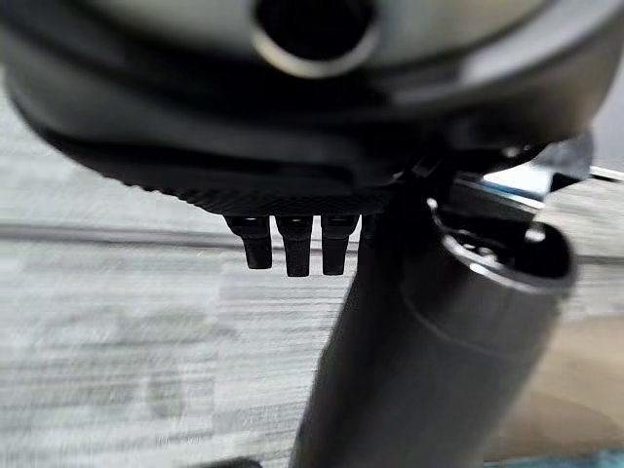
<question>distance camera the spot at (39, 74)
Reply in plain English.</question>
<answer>Close to 46 mm.</answer>
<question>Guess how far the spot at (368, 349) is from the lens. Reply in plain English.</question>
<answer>The camera is 73 mm from the spot at (368, 349).</answer>
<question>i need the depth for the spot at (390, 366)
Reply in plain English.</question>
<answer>It's roughly 69 mm from the lens.</answer>
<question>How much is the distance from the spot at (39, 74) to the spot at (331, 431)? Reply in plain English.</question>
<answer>Straight line: 103 mm.</answer>
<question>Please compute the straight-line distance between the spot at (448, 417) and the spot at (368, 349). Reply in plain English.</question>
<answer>Around 22 mm, point to point.</answer>
